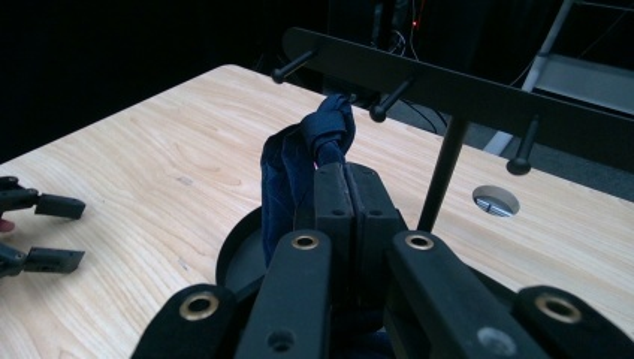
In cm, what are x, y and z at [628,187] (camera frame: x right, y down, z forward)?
(125.5, 2.9, 129.3)

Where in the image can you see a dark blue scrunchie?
(302, 160)

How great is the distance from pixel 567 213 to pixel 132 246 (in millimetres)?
463

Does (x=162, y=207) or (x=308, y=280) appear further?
(x=162, y=207)

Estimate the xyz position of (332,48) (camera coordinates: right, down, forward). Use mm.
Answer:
(11, -82, 201)

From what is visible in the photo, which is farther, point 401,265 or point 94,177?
point 94,177

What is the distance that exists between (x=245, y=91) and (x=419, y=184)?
1.133 ft

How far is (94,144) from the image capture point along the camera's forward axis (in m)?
0.465

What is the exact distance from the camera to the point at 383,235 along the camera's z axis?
8.1cm

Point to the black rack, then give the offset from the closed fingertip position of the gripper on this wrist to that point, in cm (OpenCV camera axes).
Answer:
(479, 93), offset (7.5, -5.3, 5.3)

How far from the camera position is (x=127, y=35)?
3.426ft

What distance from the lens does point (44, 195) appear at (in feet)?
1.091

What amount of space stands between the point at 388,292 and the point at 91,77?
1214 millimetres

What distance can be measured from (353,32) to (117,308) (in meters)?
1.456

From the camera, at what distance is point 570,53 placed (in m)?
1.427

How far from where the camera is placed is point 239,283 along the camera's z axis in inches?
11.65

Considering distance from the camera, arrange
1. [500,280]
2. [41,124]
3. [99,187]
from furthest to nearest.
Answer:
[41,124], [99,187], [500,280]

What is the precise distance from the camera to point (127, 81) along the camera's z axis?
3.630 feet

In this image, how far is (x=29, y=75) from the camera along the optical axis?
864mm
